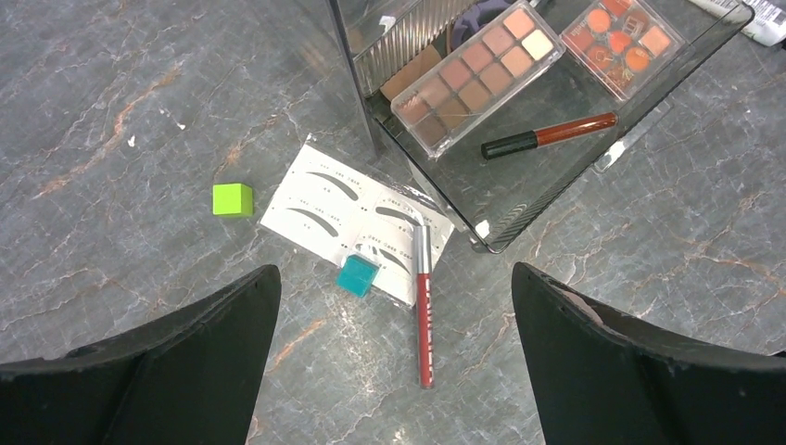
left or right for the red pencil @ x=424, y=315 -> right
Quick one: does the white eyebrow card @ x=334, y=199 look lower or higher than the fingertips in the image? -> higher
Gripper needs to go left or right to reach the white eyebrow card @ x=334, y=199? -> left
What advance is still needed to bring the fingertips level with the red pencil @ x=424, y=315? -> 68 millimetres
